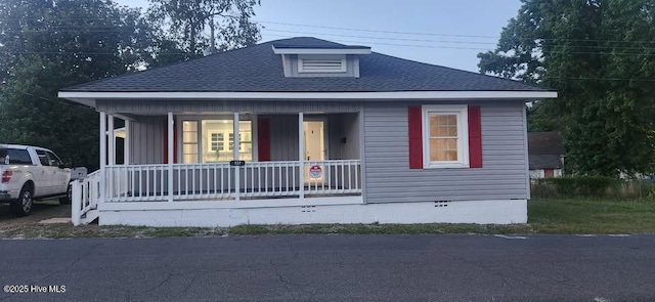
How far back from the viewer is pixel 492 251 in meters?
7.46

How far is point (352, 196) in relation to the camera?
418 inches

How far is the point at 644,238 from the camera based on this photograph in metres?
9.09

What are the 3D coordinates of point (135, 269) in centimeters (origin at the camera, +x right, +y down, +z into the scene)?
(-258, 159, 612)

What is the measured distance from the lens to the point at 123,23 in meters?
26.3

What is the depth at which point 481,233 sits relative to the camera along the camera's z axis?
9.55 m

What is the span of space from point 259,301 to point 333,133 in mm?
8438

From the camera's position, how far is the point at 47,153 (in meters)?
13.1

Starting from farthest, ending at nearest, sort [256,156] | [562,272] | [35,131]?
[35,131]
[256,156]
[562,272]

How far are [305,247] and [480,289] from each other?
3.30m

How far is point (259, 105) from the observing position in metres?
10.4

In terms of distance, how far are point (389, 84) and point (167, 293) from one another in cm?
726

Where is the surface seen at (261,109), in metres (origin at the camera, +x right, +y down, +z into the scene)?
(-1.50, -0.96, 10.37)

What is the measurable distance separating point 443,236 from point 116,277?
5956 mm

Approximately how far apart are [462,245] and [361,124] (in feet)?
12.2

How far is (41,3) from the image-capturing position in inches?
972

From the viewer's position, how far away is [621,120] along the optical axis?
25234 millimetres

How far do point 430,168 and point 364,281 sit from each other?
18.3 feet

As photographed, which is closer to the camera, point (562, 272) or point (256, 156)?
point (562, 272)

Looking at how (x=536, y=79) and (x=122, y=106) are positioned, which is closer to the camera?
(x=122, y=106)

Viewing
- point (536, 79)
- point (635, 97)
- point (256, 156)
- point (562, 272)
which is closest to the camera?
point (562, 272)

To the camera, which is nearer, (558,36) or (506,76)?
(558,36)

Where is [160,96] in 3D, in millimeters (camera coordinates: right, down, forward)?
(-3565, -1156, 9703)
